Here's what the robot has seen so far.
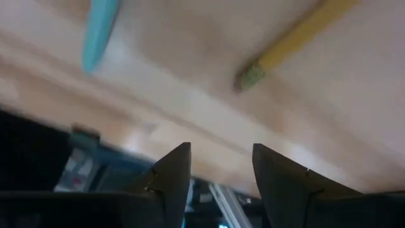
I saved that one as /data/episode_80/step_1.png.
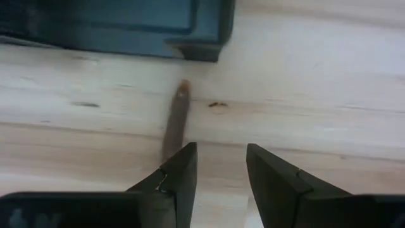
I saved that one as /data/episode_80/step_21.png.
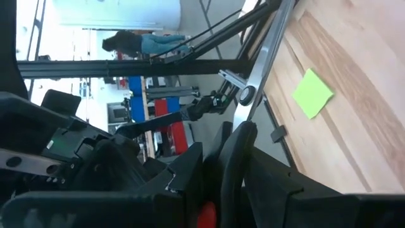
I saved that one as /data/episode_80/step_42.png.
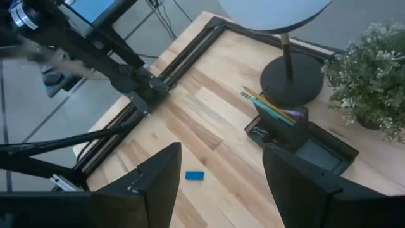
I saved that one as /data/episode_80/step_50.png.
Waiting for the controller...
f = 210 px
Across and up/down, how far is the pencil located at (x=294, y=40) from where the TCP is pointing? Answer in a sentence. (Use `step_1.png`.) Move the gripper 3 cm right and 5 cm up.
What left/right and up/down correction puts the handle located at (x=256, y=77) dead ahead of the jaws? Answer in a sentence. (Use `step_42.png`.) Move 2 cm right and 4 cm up to align with the handle located at (x=256, y=77).
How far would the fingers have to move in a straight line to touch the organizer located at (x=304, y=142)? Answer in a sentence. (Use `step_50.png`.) I estimate 42 cm.
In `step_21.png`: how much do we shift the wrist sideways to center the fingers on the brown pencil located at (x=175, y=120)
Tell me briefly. Roughly 3 cm left.
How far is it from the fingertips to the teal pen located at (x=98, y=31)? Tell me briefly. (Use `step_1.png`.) Looks like 8 cm.
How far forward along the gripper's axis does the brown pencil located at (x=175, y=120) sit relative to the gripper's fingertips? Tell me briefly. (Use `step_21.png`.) 2 cm from the fingertips.
